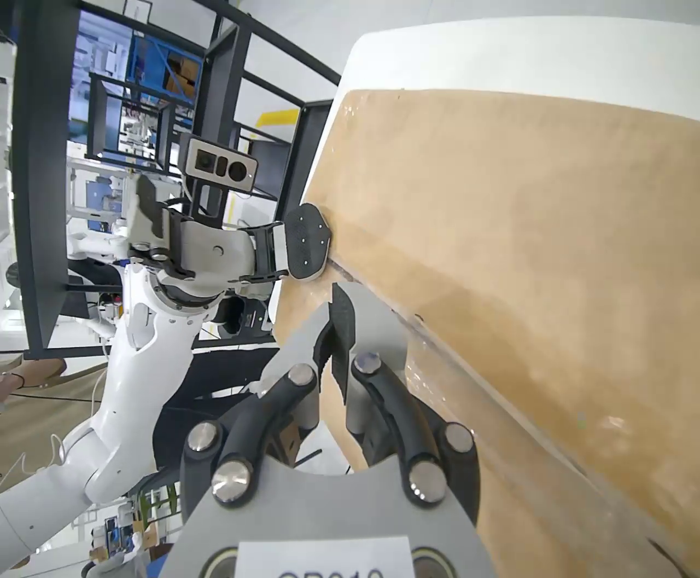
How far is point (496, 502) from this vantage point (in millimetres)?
114

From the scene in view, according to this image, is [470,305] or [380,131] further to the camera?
[380,131]

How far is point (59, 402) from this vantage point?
0.653 metres

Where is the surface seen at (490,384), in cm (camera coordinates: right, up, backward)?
(6.5, -4.3, -11.5)

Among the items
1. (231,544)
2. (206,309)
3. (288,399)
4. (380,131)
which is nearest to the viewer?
(231,544)

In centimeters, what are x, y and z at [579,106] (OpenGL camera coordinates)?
(9.6, 7.4, -9.7)

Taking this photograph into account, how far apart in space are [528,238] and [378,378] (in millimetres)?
87

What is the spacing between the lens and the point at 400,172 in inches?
6.20

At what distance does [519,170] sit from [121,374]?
0.431m

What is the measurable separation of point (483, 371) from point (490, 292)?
36mm

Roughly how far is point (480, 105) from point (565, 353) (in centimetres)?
12.3

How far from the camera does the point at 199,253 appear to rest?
0.640 feet

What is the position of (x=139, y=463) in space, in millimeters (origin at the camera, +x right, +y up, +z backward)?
(-307, -262, -378)

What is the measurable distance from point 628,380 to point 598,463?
33mm

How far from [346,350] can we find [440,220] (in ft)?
0.282

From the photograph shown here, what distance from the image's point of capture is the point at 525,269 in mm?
107

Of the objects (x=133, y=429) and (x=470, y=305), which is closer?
(x=470, y=305)

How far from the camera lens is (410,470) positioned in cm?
5.7

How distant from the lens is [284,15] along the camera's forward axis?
1879 millimetres

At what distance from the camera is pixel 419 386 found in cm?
14.6

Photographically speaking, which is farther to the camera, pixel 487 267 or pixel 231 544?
pixel 487 267

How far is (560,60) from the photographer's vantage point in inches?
8.76

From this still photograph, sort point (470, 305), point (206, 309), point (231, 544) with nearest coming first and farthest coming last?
point (231, 544) < point (470, 305) < point (206, 309)
